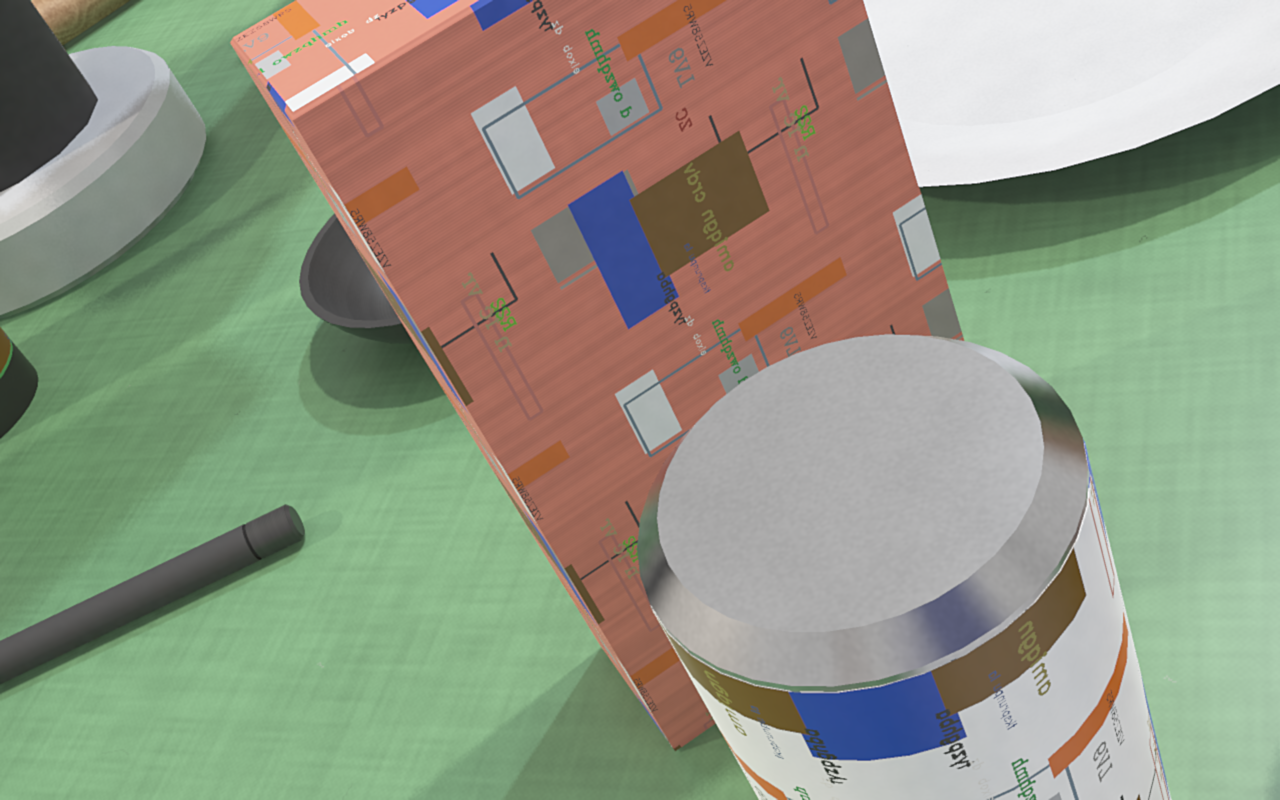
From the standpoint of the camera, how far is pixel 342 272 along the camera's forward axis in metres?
0.478

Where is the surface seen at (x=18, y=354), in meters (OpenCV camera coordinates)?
(-0.214, -0.016, 0.525)

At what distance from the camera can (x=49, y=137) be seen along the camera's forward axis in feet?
1.872

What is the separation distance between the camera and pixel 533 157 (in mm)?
238

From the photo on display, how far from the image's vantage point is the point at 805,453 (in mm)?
178

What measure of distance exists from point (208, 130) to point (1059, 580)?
1.751ft

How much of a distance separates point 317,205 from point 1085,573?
0.427 meters

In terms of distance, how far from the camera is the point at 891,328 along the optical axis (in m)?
0.290

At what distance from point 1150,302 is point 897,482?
0.723 feet

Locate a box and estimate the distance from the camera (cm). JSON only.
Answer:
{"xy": [608, 234], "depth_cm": 25.1}

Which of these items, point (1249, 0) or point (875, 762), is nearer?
point (875, 762)

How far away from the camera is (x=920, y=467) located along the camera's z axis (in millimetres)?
170

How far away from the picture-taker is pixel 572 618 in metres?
0.360

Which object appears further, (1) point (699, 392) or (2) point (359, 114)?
(1) point (699, 392)

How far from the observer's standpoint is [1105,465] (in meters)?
0.336

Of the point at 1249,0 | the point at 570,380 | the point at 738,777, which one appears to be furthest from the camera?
the point at 1249,0

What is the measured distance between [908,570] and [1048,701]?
0.024 m

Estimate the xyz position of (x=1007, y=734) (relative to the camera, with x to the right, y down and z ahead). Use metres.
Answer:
(0.040, 0.036, 0.167)
